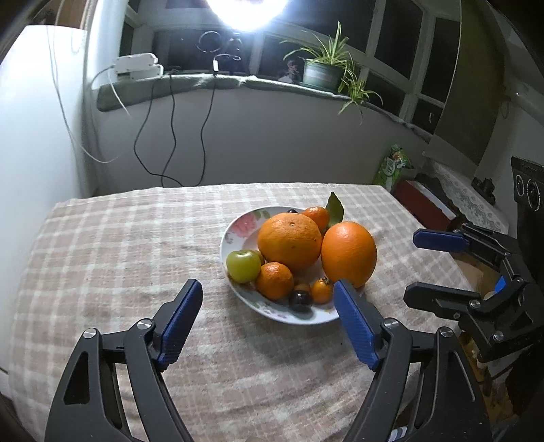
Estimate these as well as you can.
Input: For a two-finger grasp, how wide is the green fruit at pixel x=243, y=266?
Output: Probably around 0.033 m.
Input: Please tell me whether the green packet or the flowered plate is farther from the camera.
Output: My answer is the green packet.
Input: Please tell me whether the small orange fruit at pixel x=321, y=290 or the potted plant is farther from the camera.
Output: The potted plant is the more distant one.
